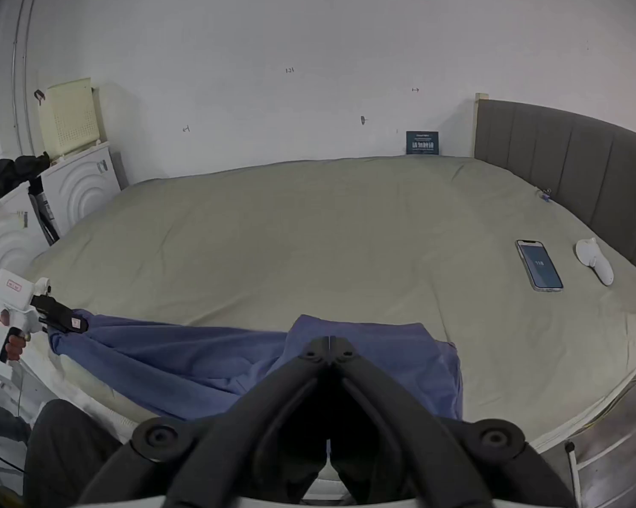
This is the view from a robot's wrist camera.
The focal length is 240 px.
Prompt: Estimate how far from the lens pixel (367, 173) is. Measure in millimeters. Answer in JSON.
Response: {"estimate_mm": 845}

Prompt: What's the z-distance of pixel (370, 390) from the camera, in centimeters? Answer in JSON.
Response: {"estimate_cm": 6.7}

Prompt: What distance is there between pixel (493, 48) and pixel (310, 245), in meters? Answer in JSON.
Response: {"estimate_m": 1.368}

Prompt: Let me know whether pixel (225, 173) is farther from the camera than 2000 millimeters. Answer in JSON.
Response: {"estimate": false}

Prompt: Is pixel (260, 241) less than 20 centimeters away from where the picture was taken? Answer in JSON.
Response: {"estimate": false}

